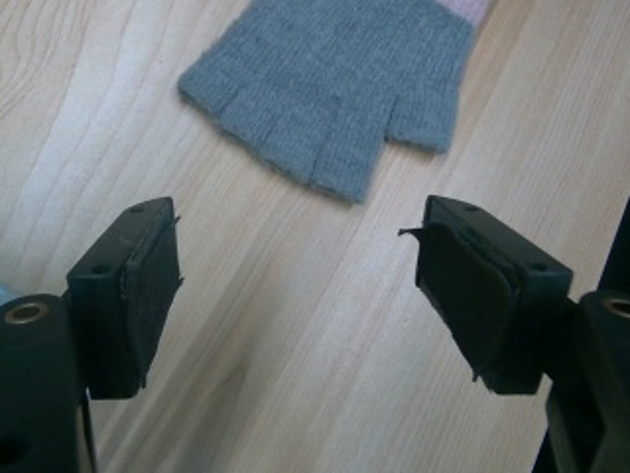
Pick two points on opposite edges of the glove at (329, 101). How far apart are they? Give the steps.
True size ≈ 12.5 cm
Opposite edges: (189, 101), (457, 101)
Apparent size = 457 - 189 = 268 px
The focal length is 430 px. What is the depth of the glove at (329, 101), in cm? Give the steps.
Depth = focal length · true size / apparent size = 430 · 12.5 / 268 = 20.1 cm
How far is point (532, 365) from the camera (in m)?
0.08
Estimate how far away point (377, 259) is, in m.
0.18
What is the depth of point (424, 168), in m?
0.19
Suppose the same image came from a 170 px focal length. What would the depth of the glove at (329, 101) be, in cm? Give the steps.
Depth = focal length · true size / apparent size = 170 · 12.5 / 268 = 7.9 cm
